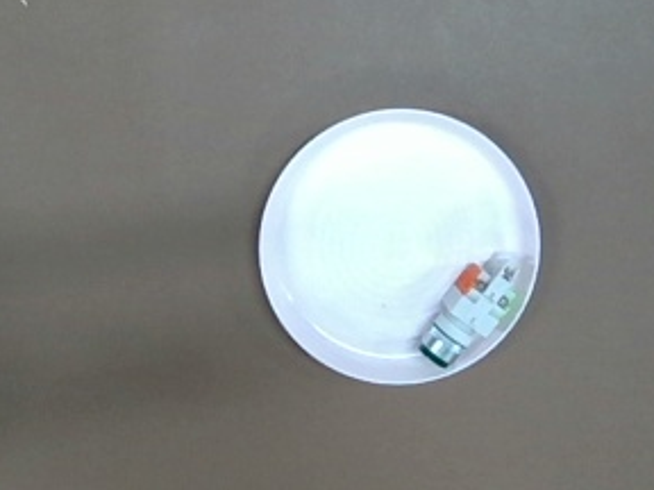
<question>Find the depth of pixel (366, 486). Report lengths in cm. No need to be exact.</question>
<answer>Approximately 63 centimetres.</answer>
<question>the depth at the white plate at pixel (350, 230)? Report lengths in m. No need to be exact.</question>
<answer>Approximately 0.60 metres.</answer>
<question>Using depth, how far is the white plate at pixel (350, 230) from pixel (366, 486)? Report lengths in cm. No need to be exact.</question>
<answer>Approximately 18 centimetres.</answer>
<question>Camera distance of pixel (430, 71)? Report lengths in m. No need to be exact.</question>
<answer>Approximately 0.58 metres.</answer>
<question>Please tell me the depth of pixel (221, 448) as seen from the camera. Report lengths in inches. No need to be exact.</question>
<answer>Approximately 24 inches.</answer>
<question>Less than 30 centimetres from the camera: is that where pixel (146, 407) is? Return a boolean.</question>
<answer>False</answer>
